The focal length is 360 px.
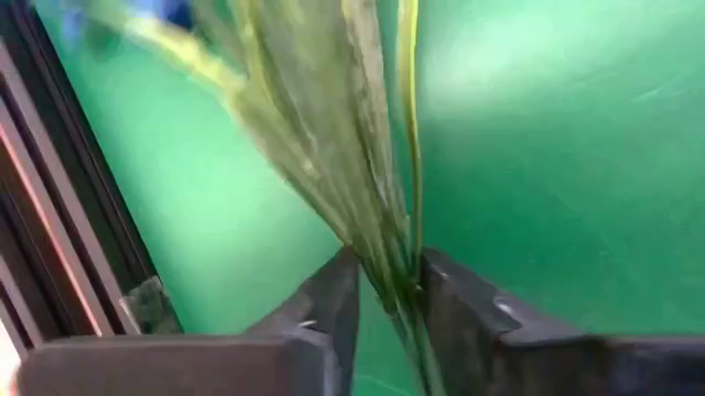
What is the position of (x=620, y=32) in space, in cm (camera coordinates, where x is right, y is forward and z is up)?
(7.1, 9.5, 4.5)

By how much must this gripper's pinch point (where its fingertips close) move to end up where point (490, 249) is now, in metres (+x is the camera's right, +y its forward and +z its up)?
(0.032, 0.003, 0.004)

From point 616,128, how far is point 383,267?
0.250ft

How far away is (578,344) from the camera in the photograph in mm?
39

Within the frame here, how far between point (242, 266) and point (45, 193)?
3.25 inches

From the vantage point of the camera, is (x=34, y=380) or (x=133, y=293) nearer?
(x=34, y=380)

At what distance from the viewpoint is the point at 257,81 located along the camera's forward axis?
0.107 m

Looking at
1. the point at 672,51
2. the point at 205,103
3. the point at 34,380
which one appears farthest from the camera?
the point at 205,103

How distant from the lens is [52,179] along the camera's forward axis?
5.41 inches

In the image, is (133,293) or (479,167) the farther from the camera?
(133,293)

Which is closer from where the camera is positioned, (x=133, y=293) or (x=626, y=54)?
(x=626, y=54)

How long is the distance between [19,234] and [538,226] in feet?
0.657

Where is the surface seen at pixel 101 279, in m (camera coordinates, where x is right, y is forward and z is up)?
(-0.099, 0.138, -0.031)

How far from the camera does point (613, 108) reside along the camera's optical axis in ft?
0.321

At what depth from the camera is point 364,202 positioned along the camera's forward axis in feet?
0.339

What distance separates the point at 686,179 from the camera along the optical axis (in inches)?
3.77

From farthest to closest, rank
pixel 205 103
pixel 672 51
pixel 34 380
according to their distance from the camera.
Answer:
1. pixel 205 103
2. pixel 672 51
3. pixel 34 380

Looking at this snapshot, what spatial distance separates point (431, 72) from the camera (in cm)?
10.9

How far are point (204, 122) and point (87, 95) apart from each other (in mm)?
56

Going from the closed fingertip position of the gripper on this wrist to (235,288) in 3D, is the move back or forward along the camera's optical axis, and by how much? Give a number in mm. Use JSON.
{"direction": "forward", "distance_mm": 30}

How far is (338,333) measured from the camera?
0.208 feet

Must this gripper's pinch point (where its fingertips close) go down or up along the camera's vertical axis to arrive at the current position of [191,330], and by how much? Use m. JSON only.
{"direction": "down", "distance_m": 0.035}

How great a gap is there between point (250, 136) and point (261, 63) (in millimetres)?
29

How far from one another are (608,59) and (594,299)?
0.069 metres

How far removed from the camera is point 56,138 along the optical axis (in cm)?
13.5

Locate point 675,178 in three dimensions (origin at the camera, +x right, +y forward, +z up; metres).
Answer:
(0.087, 0.096, 0.006)

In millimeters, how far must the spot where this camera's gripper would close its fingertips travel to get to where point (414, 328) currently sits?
23
